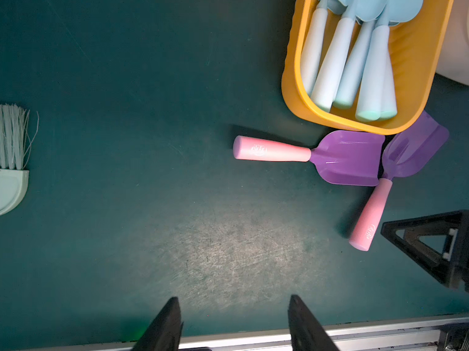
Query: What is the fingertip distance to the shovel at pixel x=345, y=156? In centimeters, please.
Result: Estimated at 25.3 cm.
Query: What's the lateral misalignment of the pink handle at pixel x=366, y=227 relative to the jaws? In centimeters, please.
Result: Roughly 18.2 cm right for the pink handle at pixel x=366, y=227.
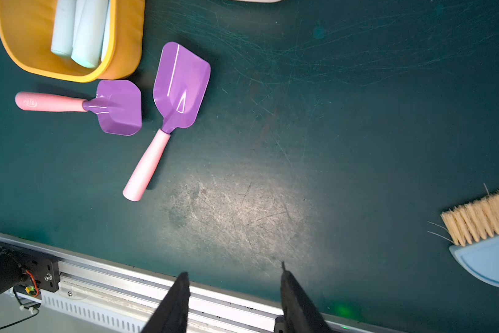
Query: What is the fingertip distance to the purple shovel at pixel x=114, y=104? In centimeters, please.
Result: Estimated at 28.9 cm.
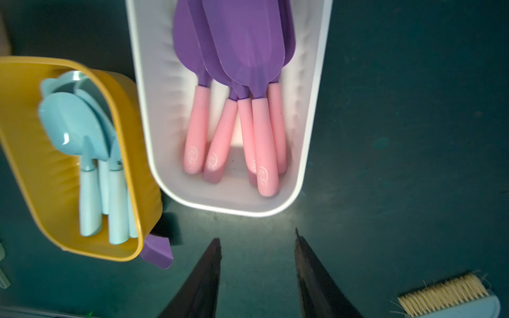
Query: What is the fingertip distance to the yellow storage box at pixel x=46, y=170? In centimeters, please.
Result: Estimated at 33.2 cm.
